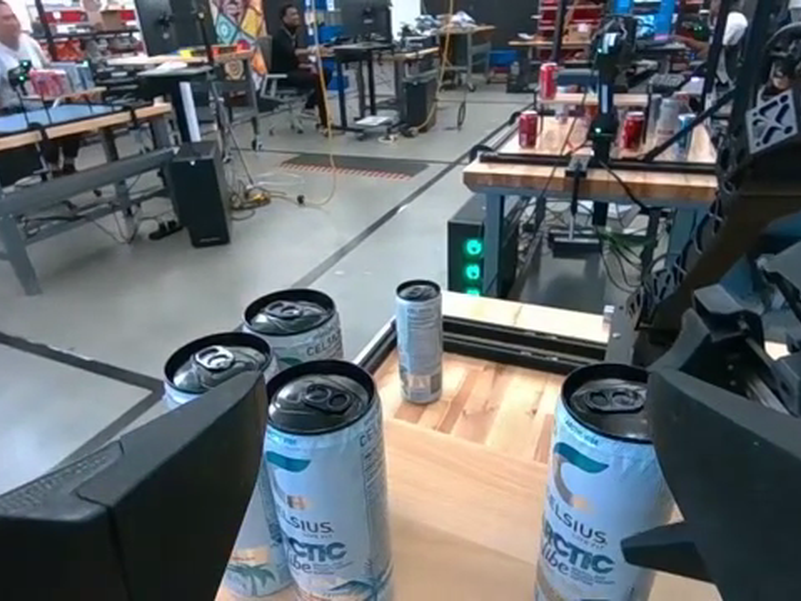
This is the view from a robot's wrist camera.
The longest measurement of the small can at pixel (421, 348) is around 16.2 centimeters.
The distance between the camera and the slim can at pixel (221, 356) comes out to 28.1 centimeters.
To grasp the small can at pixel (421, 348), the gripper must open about 5.7 centimeters.
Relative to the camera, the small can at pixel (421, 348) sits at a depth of 67.6 centimeters.
